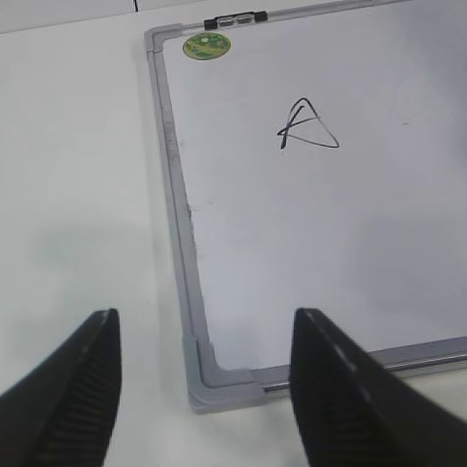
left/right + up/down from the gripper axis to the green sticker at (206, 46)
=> Right: 0.5 centimetres; up: 6.1 centimetres.
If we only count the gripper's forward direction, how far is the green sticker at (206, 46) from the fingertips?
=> 38.5 centimetres.
